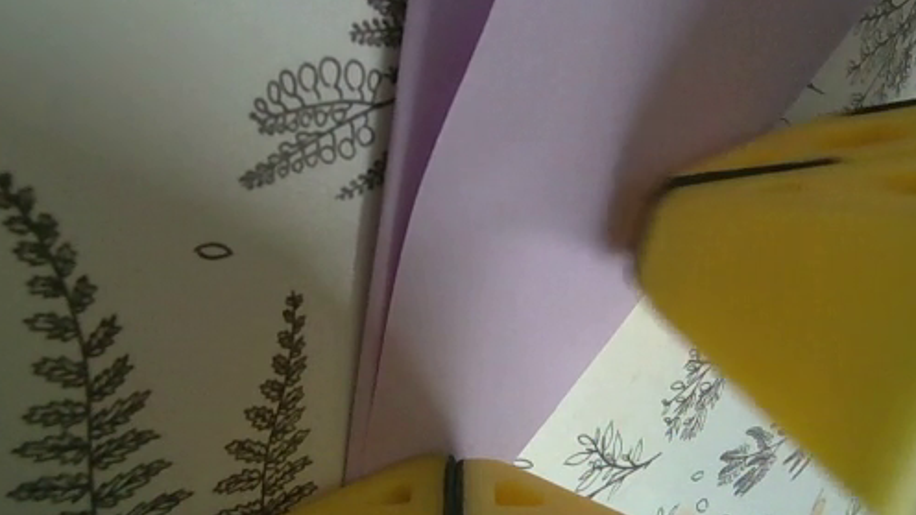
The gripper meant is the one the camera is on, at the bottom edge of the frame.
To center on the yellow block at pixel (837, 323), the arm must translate right.
